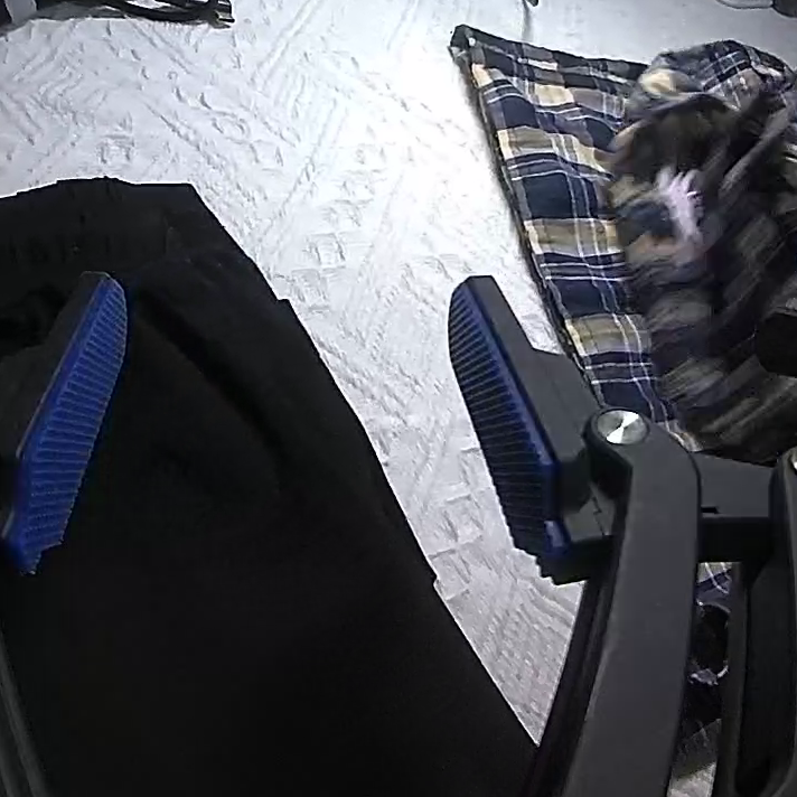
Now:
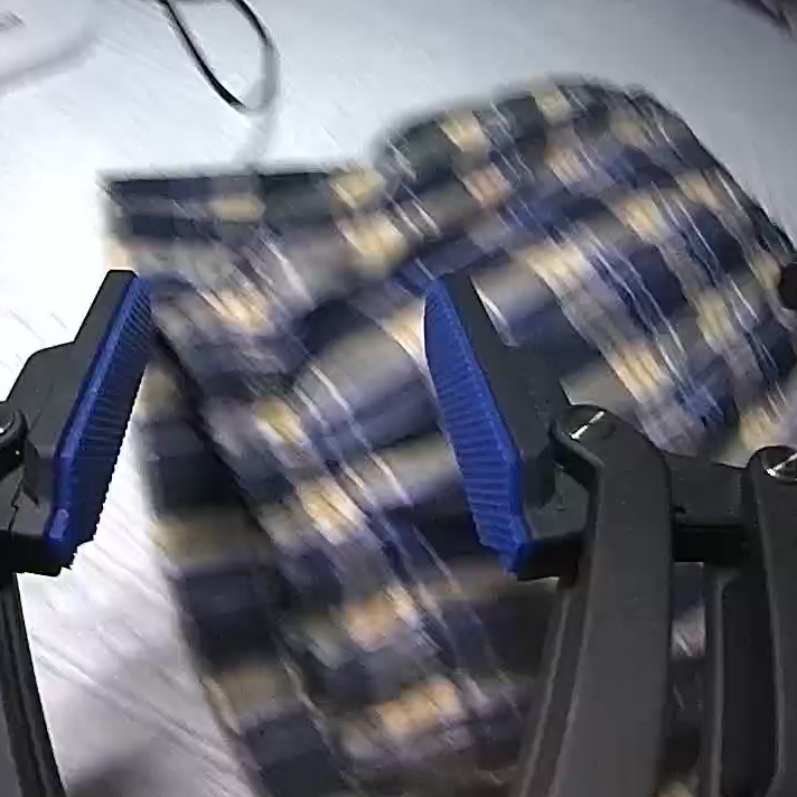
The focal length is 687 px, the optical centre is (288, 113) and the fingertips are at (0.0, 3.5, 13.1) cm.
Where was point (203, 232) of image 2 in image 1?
[529, 77]
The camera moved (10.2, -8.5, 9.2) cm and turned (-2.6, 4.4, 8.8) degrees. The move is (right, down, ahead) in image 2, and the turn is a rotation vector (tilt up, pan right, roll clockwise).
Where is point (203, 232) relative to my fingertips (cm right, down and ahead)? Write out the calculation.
Match in image 1: (529, 77)
Lens distortion: small
With the camera's turn undone = (529, 77) rotated by (2.6, -4.4, -8.8) degrees = (462, 15)
Disparity in x = 462 - 203 = 259 px
Pixels from centre = 462 - 288 = 174 px
Depth = (focal length * move right - pixels from centre * move ahead) / disparity = (687 * 10.2 - 174 * 9.2) / 259 = (7007.4 - 1600.8) / 259 = 5406.6 / 259 = 20.9 cm
Right of the camera = (x - centre x) * depth / focal length = (203 - 288) * 20.9 / 687 = -2.6 cm
Down from the camera = (y - centre y) * depth / focal length = (232 - 113) * 20.9 / 687 = 3.6 cm
From the fingertips = (right, down, depth) - fingertips = (-2.6, 3.6, 20.9) - (0.0, 3.5, 13.1) = (-2.6, 0.1, 7.8) cm
Between the fingers? no
